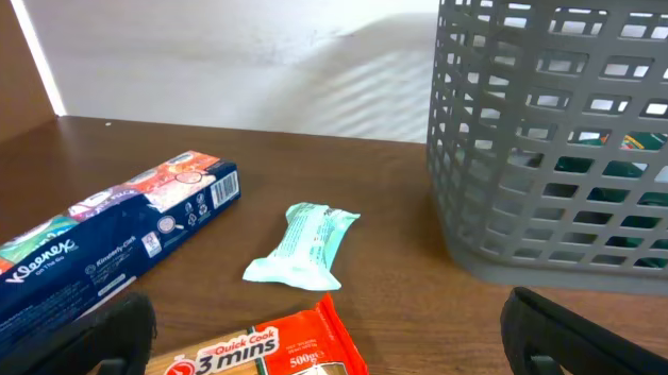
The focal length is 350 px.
### What is the depth value of the point at <19, 160>? Answer in a sentence.
The z-distance from the camera to the point at <19, 160> is 0.489 m.

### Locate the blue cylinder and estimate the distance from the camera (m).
This photo doesn't show any blue cylinder.

### I want to know how far the plain white wall seen at <229, 60> is from the camera. Answer in a sentence.
The plain white wall seen at <229, 60> has a depth from the camera of 0.559 m.

